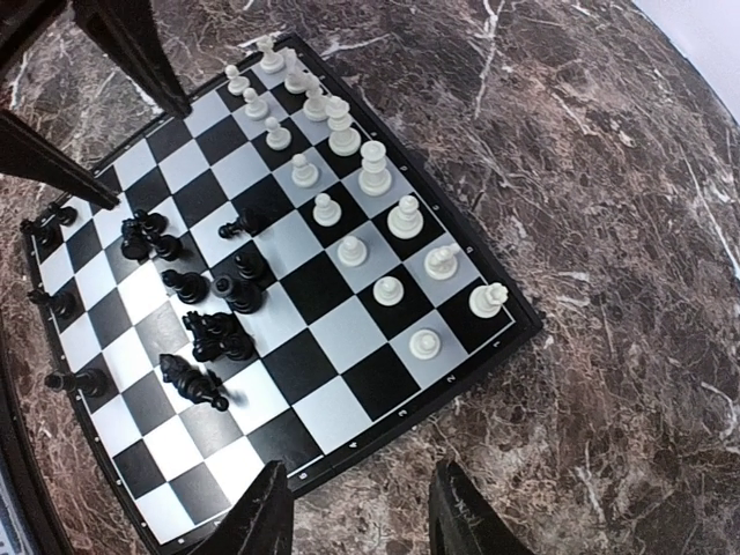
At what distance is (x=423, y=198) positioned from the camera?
0.23 meters

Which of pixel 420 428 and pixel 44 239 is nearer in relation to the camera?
pixel 420 428

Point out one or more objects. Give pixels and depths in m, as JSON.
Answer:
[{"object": "board", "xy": [347, 330], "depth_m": 0.215}]

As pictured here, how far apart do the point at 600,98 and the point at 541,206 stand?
12.6cm

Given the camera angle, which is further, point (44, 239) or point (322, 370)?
point (44, 239)

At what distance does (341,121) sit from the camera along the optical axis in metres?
0.21

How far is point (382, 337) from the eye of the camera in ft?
0.70

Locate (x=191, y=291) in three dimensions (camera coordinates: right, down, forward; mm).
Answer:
(-98, 8, 217)

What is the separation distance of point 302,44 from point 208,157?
0.378ft

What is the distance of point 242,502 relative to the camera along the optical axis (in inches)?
2.83

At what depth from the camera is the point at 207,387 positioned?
20.0cm

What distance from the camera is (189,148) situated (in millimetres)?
251

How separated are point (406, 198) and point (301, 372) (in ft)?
0.35

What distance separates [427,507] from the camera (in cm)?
20.4

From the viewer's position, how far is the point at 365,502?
207 millimetres

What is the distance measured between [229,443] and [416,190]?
0.602ft

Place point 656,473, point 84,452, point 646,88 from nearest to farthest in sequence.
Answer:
1. point 656,473
2. point 84,452
3. point 646,88

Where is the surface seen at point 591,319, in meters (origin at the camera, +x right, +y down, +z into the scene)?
(0.147, 0.026, 0.222)
